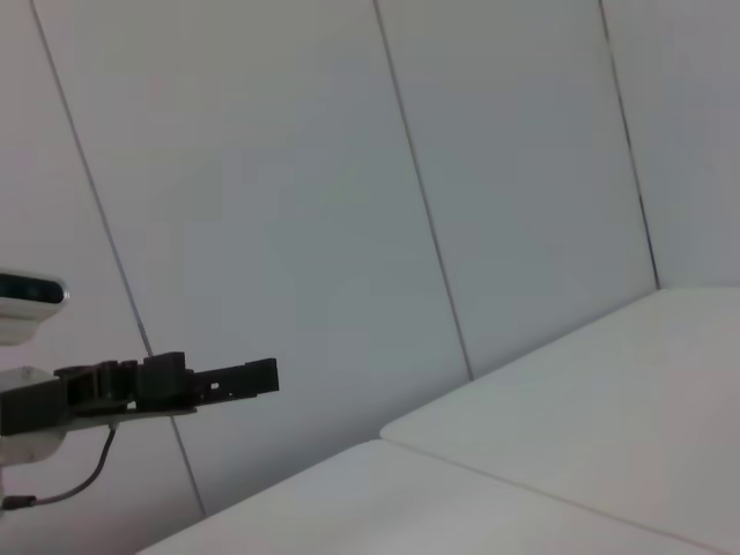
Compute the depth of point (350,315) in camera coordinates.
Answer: 90.6 centimetres.
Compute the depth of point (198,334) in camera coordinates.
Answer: 82.4 centimetres.
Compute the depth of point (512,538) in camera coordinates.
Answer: 55.7 centimetres.
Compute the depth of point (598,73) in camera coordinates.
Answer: 106.0 centimetres.
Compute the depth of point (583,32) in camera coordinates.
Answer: 104.4 centimetres.
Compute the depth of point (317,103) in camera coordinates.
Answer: 86.7 centimetres.
